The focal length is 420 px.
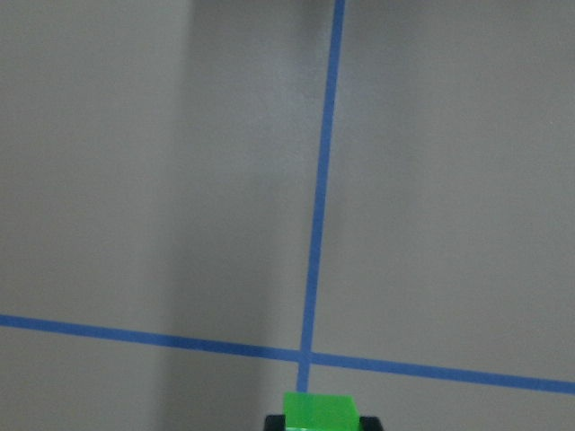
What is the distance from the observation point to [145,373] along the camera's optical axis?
1.206 ft

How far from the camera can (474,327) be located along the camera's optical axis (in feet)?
1.20

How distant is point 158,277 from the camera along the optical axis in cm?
37.9

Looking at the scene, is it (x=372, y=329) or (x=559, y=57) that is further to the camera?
(x=559, y=57)

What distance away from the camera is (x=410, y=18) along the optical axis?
0.41 m

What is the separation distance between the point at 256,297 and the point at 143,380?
123mm

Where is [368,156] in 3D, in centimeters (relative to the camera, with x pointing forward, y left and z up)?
(38.8, -7.5, 5.4)

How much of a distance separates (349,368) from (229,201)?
184mm

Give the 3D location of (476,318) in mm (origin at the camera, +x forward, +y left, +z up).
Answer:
(366, -166, -92)

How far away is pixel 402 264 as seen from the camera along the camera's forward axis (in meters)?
0.37

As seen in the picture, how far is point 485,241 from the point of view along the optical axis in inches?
14.74

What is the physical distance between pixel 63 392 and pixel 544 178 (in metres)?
0.47

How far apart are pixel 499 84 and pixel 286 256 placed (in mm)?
259

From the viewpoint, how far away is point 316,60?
402 mm

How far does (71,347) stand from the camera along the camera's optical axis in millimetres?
372

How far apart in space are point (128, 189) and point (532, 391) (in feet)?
1.32

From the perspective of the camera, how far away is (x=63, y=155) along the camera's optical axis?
0.40m

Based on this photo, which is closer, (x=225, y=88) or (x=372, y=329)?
(x=372, y=329)

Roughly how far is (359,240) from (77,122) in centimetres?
29.2

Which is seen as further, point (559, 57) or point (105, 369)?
point (559, 57)

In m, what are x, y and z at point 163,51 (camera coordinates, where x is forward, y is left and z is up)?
(0.409, 0.123, 0.160)
